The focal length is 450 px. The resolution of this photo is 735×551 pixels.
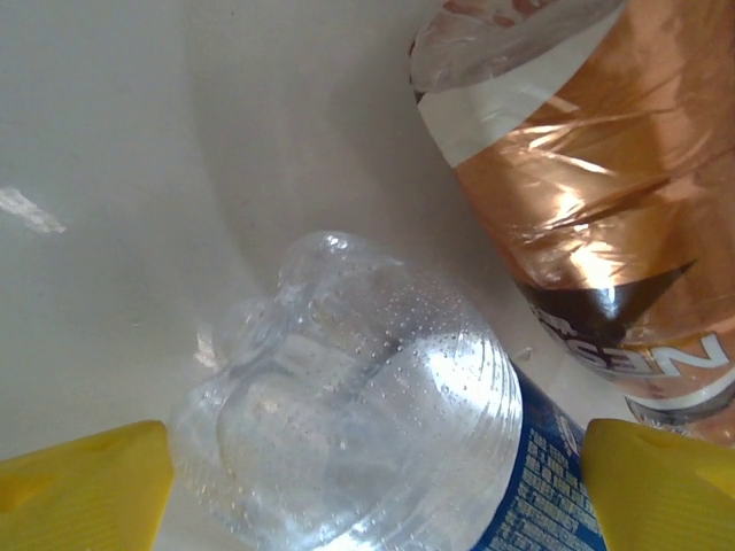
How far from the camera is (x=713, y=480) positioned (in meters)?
0.069

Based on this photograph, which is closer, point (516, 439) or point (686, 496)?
point (686, 496)

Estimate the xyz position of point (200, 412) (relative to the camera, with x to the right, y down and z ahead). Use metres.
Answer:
(-0.043, 0.035, 0.114)

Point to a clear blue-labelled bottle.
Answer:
(357,436)

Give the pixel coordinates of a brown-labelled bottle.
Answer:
(586,207)

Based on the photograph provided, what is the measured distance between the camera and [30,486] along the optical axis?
0.072 m

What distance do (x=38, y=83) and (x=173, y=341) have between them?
0.206ft

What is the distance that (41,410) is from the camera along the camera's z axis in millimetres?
111

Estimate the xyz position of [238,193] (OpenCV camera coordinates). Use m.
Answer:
(-0.031, -0.019, 0.107)

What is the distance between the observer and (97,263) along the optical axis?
0.103 m

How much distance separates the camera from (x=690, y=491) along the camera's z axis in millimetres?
63

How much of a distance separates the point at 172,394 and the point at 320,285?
0.160ft

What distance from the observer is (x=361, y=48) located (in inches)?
4.07

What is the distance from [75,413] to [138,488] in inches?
1.75

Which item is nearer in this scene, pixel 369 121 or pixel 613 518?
pixel 613 518

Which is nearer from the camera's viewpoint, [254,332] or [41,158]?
[41,158]

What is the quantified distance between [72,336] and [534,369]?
0.434ft

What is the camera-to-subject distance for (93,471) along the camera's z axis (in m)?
0.070

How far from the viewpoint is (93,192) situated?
9.9 cm
